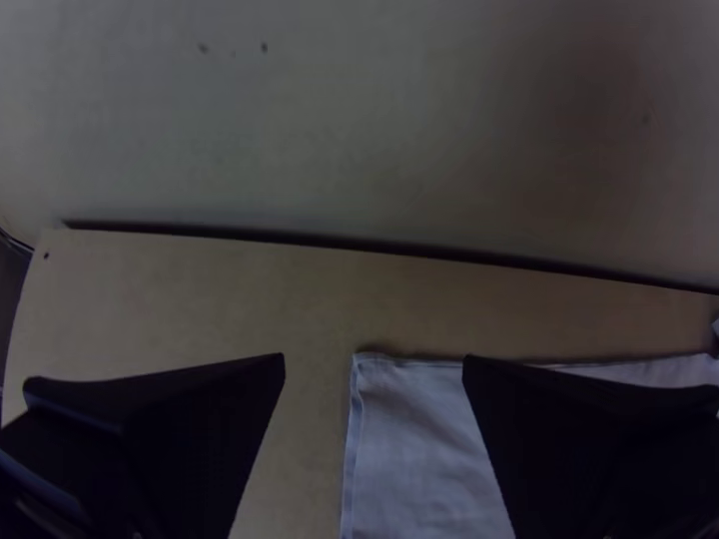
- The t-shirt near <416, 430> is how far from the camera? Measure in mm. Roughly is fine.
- About 197 millimeters from the camera.
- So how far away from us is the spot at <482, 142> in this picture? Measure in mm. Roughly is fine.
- Approximately 167 millimeters.
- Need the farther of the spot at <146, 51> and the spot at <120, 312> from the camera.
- The spot at <120, 312>, it's more distant.
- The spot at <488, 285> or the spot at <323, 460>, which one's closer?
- The nearer one is the spot at <323, 460>.
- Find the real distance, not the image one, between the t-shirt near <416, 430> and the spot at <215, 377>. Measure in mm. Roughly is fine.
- Around 166 millimeters.
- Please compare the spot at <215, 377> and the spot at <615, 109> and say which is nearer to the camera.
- The spot at <215, 377>, by the look of it.
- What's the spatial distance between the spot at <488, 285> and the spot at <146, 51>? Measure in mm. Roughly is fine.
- I get 269 millimeters.
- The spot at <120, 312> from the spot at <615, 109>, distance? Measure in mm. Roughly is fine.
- Roughly 335 millimeters.
